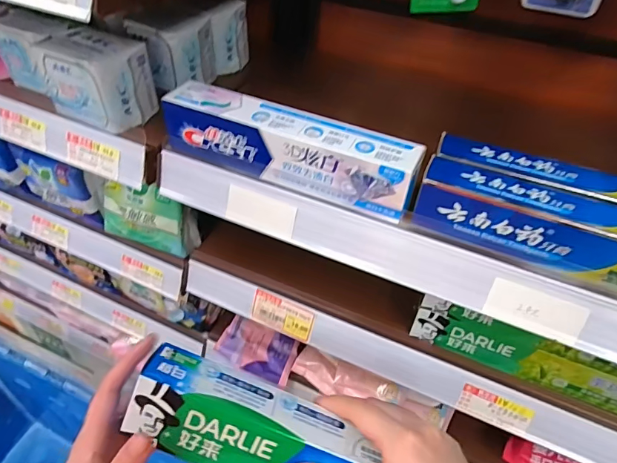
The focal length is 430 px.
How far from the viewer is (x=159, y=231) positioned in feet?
1.681

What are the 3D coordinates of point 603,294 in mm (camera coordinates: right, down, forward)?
(199, 43, 290)

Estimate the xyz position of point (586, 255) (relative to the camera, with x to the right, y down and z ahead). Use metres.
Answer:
(0.181, 0.016, 0.280)

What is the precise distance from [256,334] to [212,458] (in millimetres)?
292

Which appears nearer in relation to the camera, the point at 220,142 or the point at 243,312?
the point at 220,142

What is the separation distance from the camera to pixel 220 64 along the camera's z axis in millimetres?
486

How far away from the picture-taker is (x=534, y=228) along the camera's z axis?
0.285m

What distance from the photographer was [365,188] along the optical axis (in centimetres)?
32.2

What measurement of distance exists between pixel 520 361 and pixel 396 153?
0.755 feet

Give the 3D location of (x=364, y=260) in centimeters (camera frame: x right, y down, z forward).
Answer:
(4.8, 2.5, 36.7)

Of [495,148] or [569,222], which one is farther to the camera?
[495,148]

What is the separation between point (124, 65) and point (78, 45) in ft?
0.166

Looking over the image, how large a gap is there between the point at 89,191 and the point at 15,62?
0.153m

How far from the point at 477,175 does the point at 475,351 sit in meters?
0.188

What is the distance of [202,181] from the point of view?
38.2cm

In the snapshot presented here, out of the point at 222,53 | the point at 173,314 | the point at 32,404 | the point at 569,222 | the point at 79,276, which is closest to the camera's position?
the point at 569,222

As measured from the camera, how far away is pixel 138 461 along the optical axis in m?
0.277

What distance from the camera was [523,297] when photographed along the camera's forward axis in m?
0.305

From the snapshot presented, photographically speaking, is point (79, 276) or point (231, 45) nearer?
point (231, 45)

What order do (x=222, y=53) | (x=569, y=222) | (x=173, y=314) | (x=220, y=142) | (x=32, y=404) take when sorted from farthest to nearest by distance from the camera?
1. (x=32, y=404)
2. (x=173, y=314)
3. (x=222, y=53)
4. (x=220, y=142)
5. (x=569, y=222)

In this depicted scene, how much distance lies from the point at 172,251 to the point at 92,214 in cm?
11.7

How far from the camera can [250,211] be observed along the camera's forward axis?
37.2 centimetres

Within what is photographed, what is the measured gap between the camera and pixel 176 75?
0.441m
